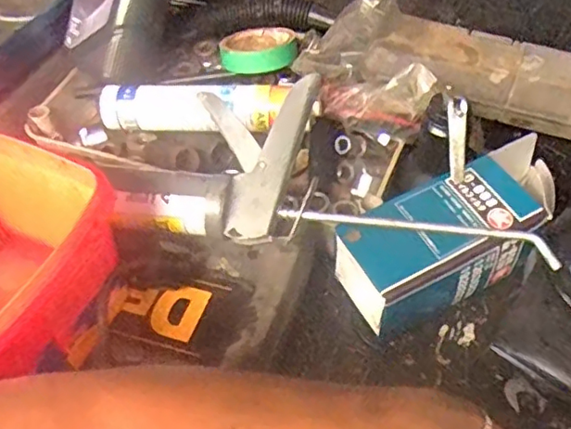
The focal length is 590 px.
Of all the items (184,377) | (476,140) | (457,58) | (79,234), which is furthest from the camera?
(476,140)

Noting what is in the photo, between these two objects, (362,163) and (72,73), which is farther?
(72,73)

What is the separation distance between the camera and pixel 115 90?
0.608 metres

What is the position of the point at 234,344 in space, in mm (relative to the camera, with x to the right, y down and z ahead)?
(-38, 97, 446)

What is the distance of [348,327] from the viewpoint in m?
0.544

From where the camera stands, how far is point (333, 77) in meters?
0.618

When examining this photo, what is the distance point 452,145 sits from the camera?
509 millimetres

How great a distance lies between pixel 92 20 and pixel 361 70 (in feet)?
0.963

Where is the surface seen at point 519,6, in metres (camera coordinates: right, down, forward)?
(0.246, -0.218, 0.613)

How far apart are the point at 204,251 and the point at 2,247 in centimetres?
16.7

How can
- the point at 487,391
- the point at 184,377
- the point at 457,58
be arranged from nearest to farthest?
the point at 184,377, the point at 487,391, the point at 457,58

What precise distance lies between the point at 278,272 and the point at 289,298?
24 millimetres

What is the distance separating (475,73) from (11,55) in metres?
0.482

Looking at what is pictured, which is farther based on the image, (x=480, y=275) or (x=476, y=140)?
(x=476, y=140)

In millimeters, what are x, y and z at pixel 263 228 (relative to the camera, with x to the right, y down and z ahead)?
(-17, 11, 472)

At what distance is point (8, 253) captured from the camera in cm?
50.1

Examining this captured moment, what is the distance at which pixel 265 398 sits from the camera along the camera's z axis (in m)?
0.299

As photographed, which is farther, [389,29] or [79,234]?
[389,29]

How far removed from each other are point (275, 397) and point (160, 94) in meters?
0.395

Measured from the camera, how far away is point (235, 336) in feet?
1.476

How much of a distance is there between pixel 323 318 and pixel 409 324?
0.078m

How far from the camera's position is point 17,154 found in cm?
43.3

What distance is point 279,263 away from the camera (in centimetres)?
49.0
